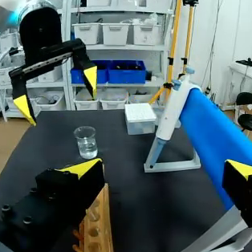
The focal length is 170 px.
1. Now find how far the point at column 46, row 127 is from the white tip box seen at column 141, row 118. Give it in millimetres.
Around 404 mm, point to point.
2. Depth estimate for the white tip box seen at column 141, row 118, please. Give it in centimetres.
I'd say 60.0 cm.
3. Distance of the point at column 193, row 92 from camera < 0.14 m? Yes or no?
no
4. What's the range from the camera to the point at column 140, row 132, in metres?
The point at column 140, row 132 sits about 0.627 m away.
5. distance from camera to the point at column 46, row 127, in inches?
Depth: 26.1 in.
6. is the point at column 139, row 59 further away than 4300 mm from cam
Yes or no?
no
